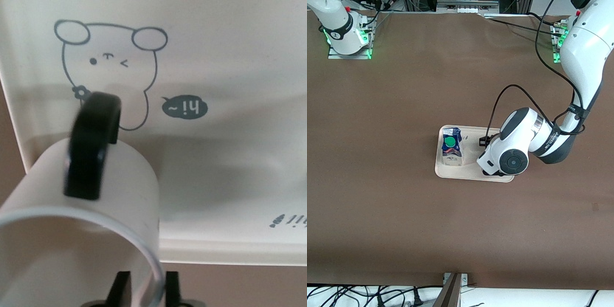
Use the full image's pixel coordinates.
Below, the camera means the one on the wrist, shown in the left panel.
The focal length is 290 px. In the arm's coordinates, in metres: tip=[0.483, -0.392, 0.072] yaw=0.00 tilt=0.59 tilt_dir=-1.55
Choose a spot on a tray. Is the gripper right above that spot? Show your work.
Tray: at (238, 51)
Spot straight below the gripper: (148, 288)
Offset right in the image ≈ 0.053 m
Offset up in the image ≈ 0.107 m
Image right, in the arm's axes = (cos(yaw), sin(yaw)) = (cos(0.00), sin(0.00)) = (1.000, 0.000)
Image up, in the arm's axes = (-sin(yaw), cos(yaw)) = (0.000, 1.000)
Move = offset right × image right + offset up × image up = 0.053 × (1.000, 0.000) + 0.107 × (0.000, 1.000) = (0.053, 0.107) m
Target = tip + move = (0.483, -0.392) + (0.053, 0.107) = (0.536, -0.285) m
Distance to move = √(0.053² + 0.107²) = 0.119 m
Lined up (within 0.02 m)? 0.119 ≥ 0.02, so no
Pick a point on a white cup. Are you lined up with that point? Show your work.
White cup: at (98, 222)
Spot straight below the gripper: (148, 288)
Offset right in the image ≈ -0.019 m
Offset up in the image ≈ 0.058 m
Image right, in the arm's axes = (cos(yaw), sin(yaw)) = (cos(0.00), sin(0.00)) = (1.000, 0.000)
Image up, in the arm's axes = (-sin(yaw), cos(yaw)) = (0.000, 1.000)
Move = offset right × image right + offset up × image up = -0.019 × (1.000, 0.000) + 0.058 × (0.000, 1.000) = (-0.019, 0.058) m
Target = tip + move = (0.483, -0.392) + (-0.019, 0.058) = (0.464, -0.334) m
Distance to move = √((-0.019)² + 0.058²) = 0.061 m
Lined up (within 0.02 m)? 0.061 ≥ 0.02, so no
